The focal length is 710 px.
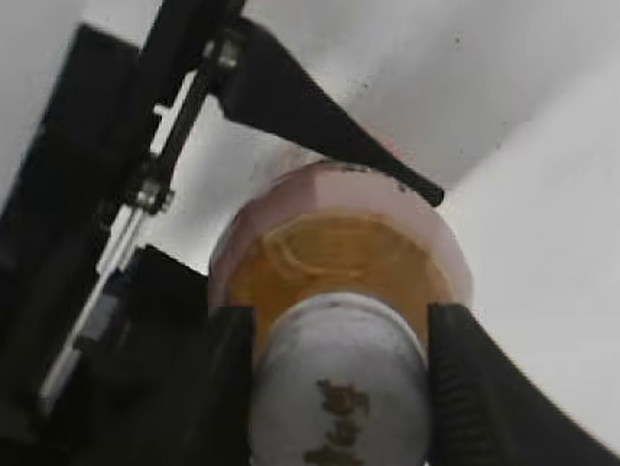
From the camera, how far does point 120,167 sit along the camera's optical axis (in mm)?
153

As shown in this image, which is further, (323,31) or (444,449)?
(323,31)

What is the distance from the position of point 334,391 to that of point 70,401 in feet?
0.325

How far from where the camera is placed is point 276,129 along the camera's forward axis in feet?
0.584

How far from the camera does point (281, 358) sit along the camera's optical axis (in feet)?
0.356

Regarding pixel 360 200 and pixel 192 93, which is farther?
pixel 192 93

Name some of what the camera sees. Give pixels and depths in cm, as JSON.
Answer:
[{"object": "white cap", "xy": [340, 405], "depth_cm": 10.7}]

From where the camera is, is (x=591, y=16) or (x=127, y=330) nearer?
(x=127, y=330)

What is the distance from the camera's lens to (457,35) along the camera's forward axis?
30.4cm

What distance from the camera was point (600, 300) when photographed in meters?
0.328

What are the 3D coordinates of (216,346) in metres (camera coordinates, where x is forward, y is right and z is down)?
(0.102, -0.013, 0.016)

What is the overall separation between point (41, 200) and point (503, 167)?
8.68 inches

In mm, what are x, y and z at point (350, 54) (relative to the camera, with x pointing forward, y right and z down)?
(307, 18, -78)

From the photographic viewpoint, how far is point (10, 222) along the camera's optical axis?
0.498ft

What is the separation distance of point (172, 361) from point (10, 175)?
0.297ft

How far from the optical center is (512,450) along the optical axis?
0.250ft

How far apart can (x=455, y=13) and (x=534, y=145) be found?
0.223ft

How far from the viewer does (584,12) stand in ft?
0.985
